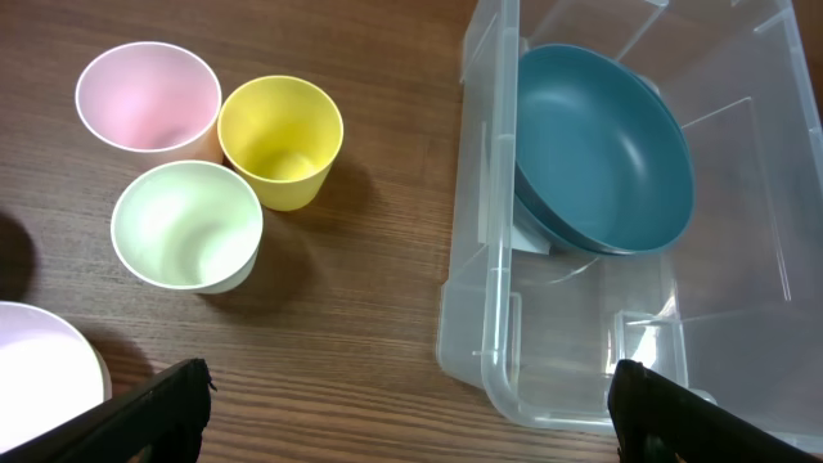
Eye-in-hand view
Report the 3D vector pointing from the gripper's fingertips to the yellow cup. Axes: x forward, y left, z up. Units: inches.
(8.5, 3.8, 4.6)
